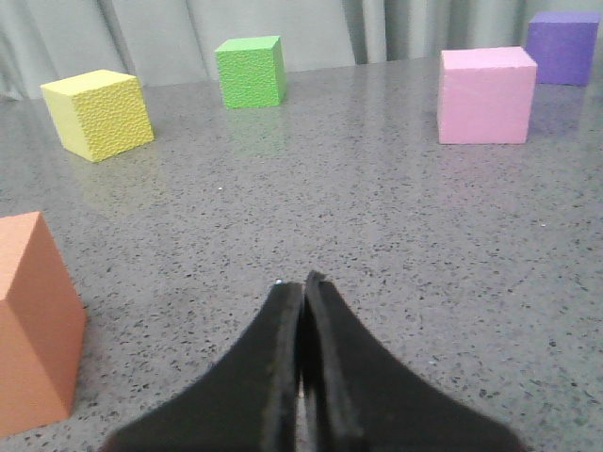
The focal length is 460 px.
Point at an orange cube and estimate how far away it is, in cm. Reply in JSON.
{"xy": [42, 315], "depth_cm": 17.6}
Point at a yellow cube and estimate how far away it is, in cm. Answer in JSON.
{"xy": [97, 108], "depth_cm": 38.5}
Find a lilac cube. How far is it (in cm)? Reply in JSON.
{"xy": [562, 37], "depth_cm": 44.5}
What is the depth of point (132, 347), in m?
0.208
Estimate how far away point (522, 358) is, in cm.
18.3
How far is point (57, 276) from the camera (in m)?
0.200
